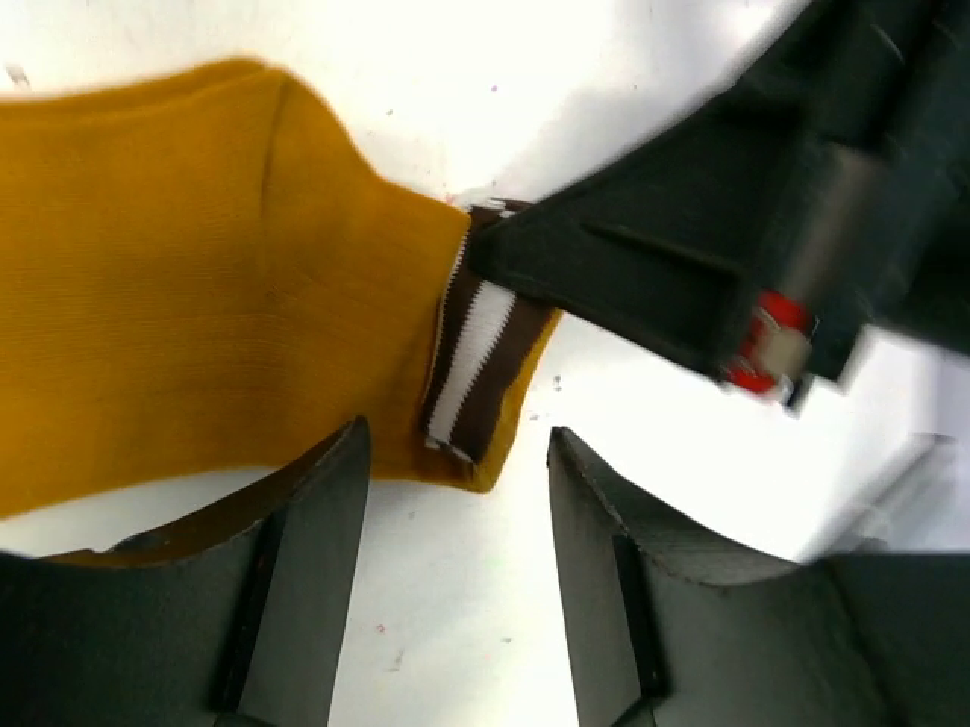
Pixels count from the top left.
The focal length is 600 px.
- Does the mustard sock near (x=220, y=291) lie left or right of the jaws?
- The mustard sock near (x=220, y=291)? left.
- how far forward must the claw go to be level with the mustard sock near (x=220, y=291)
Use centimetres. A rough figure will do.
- Looks like 2 centimetres.
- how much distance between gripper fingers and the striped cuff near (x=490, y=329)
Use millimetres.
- My estimate: 37 millimetres.
